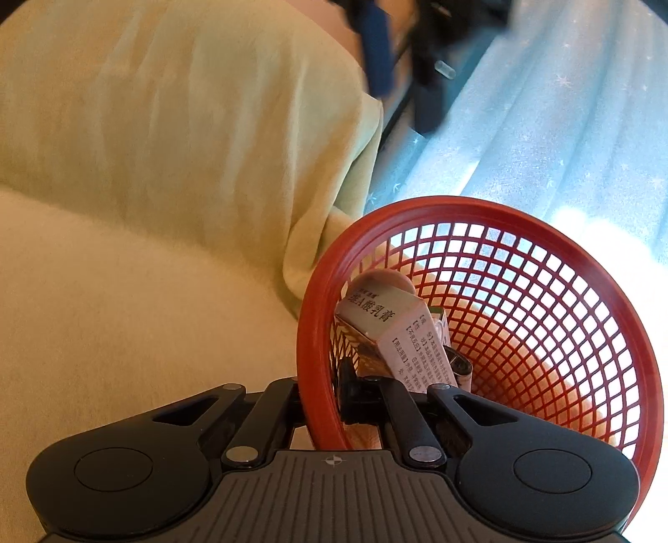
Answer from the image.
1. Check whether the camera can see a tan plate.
No.
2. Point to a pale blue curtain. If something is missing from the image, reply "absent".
<543, 125>
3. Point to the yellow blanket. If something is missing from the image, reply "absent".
<167, 167>
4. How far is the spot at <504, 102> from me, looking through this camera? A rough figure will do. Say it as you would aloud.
Sixteen inches.
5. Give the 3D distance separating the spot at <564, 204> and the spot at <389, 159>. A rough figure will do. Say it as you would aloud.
Twelve inches.
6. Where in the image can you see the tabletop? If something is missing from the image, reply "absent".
absent
